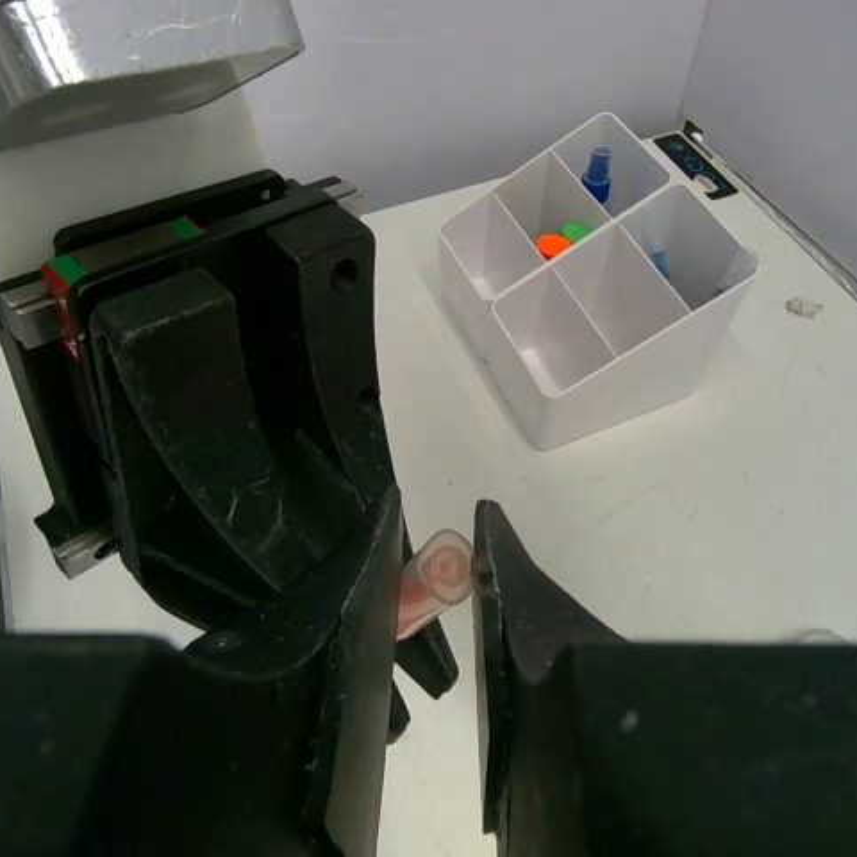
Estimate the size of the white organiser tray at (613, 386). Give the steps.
Real span ≈ 21.8 cm
Edge pixels: (516, 170), (677, 399)
Span in the image = √((677 - 516)² + (399 - 170)²) = 280 px
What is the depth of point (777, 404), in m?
0.51
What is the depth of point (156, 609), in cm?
42.6
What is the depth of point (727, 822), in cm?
3.0
